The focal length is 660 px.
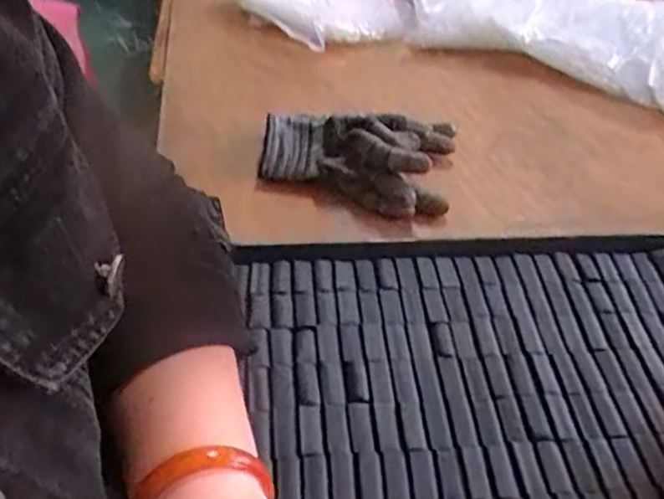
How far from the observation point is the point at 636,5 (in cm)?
67.9

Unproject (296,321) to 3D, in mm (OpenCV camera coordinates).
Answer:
(-24, 48, 446)

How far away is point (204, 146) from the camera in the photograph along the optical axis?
0.615 meters

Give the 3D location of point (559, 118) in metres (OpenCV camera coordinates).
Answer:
(0.240, -0.138, 0.698)

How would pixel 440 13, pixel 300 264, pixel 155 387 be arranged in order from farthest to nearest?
pixel 440 13, pixel 300 264, pixel 155 387

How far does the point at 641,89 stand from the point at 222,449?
0.627 metres

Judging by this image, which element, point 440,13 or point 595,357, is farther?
point 440,13

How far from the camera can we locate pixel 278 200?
55.6 cm

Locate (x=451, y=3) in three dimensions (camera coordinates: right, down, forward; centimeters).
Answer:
(13.8, -28.4, 76.4)

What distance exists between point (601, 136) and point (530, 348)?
32.1 cm

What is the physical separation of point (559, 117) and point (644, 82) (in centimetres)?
10.1

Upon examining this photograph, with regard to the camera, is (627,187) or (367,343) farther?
(627,187)

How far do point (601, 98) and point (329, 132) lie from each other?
1.044 ft

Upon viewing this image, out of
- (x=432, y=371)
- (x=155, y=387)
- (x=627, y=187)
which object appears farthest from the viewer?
(x=627, y=187)

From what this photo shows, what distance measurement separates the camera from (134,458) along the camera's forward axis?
11.42 inches

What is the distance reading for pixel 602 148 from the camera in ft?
2.109

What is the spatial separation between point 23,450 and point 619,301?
15.86 inches

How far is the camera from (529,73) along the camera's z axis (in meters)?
0.729

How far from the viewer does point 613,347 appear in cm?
44.0

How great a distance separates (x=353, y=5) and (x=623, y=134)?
0.364 meters

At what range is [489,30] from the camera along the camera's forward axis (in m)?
0.742

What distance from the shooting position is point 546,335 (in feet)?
1.470
